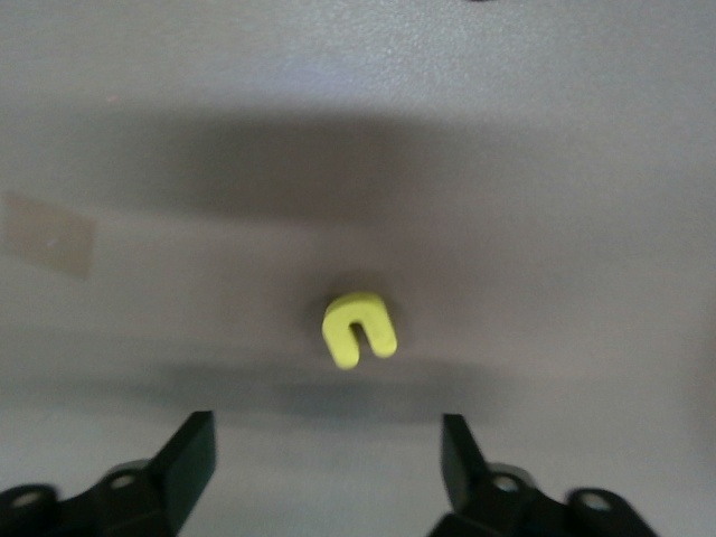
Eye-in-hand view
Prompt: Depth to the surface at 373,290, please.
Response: 158 mm.

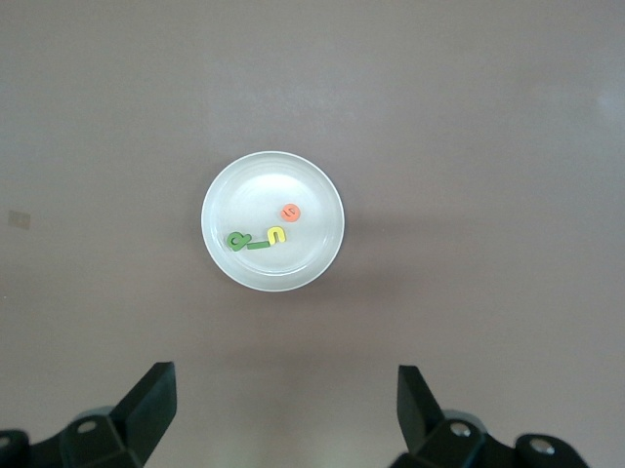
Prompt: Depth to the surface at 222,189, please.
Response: 527 mm.

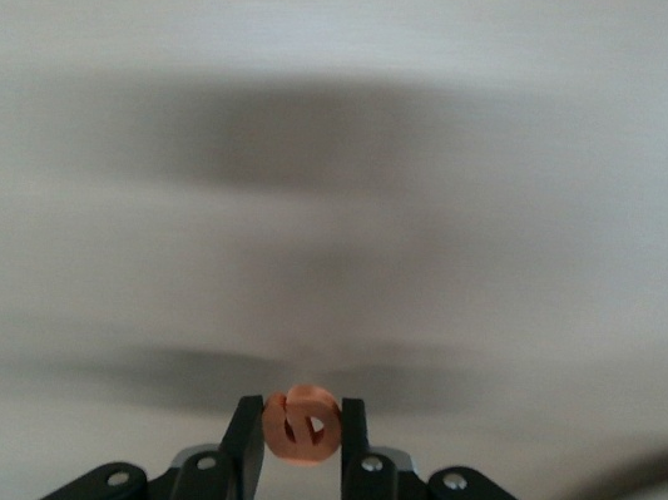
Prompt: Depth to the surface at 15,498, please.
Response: 197 mm.

